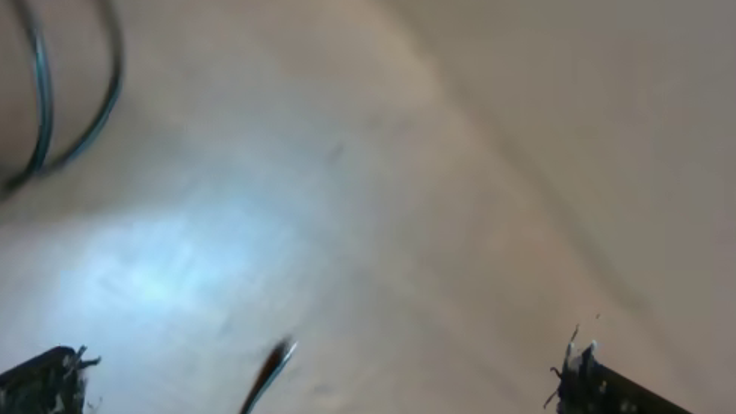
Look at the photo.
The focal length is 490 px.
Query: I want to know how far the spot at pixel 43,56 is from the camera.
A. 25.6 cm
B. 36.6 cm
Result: A.
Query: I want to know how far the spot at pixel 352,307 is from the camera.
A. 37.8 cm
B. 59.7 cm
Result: A.
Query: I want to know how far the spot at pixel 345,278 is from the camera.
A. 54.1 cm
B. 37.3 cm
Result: B.
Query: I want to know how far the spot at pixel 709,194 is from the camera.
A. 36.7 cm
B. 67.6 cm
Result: A.
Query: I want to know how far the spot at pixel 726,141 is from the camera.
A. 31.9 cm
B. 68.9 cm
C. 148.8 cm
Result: A.
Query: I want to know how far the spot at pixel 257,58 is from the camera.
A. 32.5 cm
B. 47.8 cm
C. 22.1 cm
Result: A.
